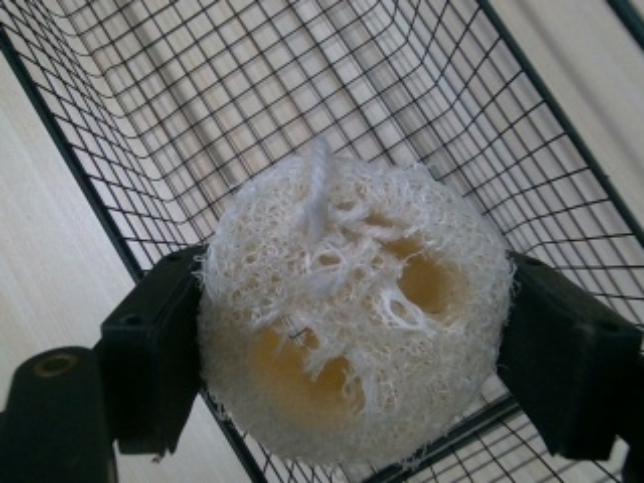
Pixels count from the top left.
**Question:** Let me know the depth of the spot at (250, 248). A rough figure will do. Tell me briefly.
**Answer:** It's roughly 7 cm from the lens.

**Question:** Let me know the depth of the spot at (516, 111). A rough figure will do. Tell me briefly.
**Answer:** It's roughly 22 cm from the lens.

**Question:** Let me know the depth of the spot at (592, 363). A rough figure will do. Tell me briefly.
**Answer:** It's roughly 7 cm from the lens.

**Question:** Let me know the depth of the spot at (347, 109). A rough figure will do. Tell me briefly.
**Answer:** It's roughly 22 cm from the lens.

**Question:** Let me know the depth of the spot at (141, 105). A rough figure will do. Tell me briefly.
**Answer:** It's roughly 23 cm from the lens.

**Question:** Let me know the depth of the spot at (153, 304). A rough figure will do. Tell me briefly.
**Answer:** It's roughly 7 cm from the lens.

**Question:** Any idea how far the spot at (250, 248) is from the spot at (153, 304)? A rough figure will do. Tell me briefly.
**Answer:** I'd say 2 cm.

